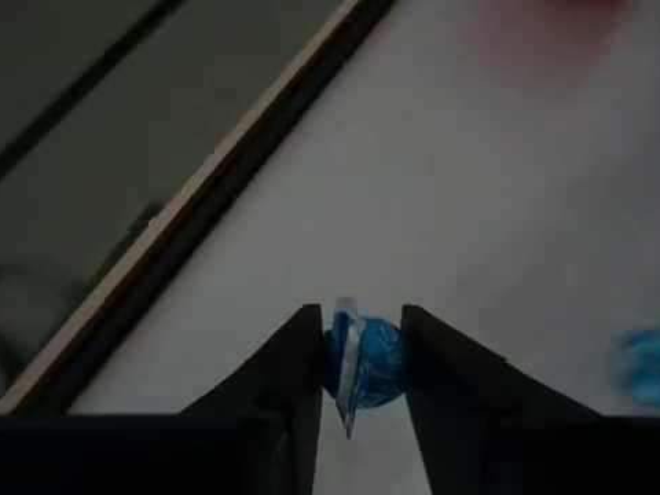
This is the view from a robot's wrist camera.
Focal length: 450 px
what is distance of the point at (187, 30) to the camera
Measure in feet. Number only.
5.0

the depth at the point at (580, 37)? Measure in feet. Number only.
1.3

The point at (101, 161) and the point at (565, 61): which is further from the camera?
point at (101, 161)

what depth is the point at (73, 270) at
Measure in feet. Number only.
4.0

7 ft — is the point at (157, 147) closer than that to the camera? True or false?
true

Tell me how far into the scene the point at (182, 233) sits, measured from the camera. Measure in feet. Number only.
1.0

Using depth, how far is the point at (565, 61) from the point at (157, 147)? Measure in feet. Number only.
4.0

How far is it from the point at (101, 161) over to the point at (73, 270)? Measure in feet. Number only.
1.1

